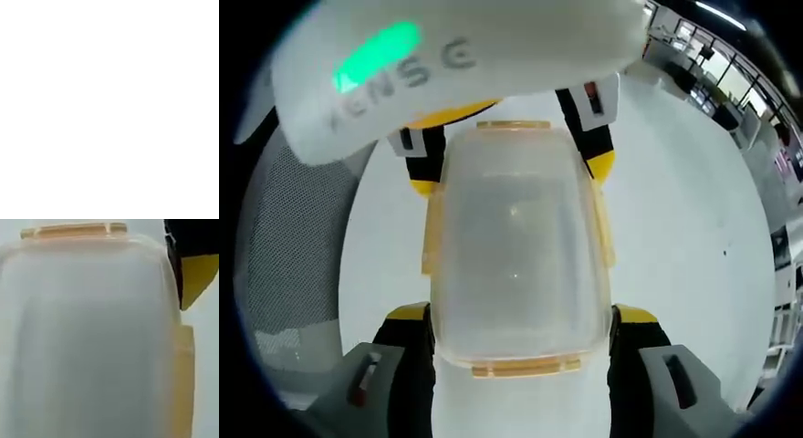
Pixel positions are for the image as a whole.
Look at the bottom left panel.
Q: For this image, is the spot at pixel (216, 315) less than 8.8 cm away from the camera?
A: No.
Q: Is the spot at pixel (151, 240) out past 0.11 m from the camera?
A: Yes.
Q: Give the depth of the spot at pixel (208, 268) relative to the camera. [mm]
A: The camera is separated from the spot at pixel (208, 268) by 79 mm.
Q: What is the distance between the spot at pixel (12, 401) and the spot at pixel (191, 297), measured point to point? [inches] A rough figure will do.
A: The segment joining the spot at pixel (12, 401) and the spot at pixel (191, 297) has a length of 5 in.
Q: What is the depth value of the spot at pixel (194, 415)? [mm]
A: In camera coordinates, the spot at pixel (194, 415) has a depth of 151 mm.
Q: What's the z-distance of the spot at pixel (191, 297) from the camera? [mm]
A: From the viewpoint of this photo, the spot at pixel (191, 297) is 96 mm away.
